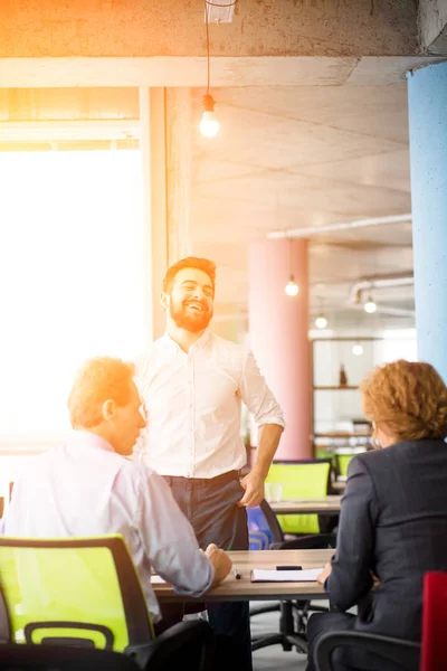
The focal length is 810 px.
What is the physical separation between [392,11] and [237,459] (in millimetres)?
2634

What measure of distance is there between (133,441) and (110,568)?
0.53m

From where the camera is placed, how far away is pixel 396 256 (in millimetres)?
12750

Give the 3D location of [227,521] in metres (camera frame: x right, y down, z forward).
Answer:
(0.02, 0.75, 3.27)

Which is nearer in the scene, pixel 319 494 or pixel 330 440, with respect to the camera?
pixel 319 494

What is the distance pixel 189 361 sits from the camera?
11.7 feet

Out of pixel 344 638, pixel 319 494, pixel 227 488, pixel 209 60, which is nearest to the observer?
pixel 344 638

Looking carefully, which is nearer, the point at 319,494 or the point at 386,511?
the point at 386,511

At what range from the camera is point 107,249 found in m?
4.91

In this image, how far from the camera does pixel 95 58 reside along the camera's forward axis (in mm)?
4320

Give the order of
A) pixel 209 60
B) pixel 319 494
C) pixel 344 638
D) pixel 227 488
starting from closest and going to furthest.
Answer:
pixel 344 638, pixel 227 488, pixel 209 60, pixel 319 494

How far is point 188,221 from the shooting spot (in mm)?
4723

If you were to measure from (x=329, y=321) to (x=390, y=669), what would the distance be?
19.1 metres

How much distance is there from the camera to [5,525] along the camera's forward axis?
237 cm

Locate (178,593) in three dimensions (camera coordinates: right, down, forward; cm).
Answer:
(-14, 78, 246)

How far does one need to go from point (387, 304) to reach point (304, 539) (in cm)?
1385

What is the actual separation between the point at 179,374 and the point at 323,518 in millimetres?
3579

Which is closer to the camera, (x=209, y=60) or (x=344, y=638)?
(x=344, y=638)

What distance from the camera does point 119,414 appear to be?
238 cm

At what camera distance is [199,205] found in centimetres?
947

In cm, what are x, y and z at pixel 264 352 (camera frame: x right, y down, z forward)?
(57, 24, 1128)

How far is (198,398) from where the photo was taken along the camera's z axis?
350cm

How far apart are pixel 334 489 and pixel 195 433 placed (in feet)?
14.1
